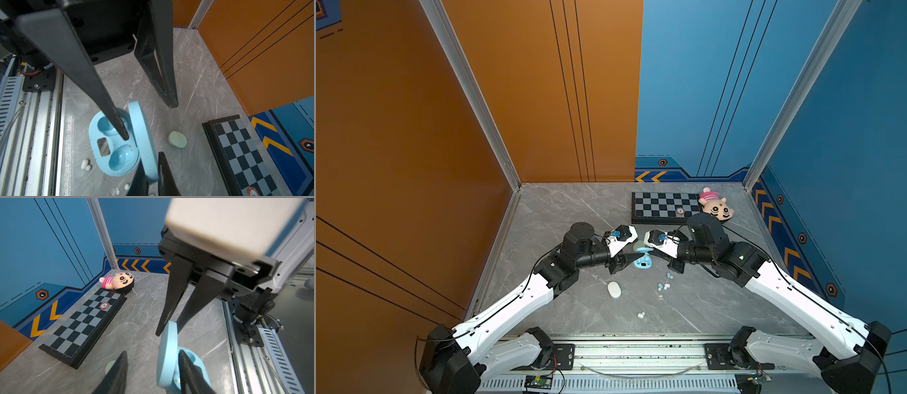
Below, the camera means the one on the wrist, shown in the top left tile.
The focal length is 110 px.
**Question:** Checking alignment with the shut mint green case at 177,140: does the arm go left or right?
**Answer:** I'm going with right.

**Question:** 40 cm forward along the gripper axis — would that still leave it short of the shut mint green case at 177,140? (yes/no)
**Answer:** No

